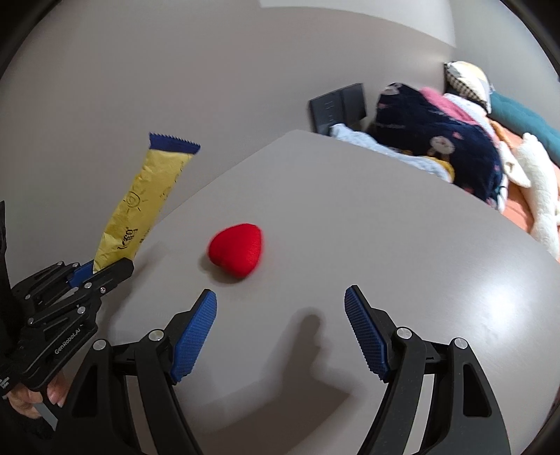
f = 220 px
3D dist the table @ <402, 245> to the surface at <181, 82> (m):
0.280
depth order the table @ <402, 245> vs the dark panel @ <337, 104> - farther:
dark panel
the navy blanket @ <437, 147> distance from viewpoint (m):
0.281
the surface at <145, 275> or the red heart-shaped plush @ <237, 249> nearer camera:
red heart-shaped plush @ <237, 249>
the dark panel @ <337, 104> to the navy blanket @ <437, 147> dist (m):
0.203
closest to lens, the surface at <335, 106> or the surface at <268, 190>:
surface at <268, 190>
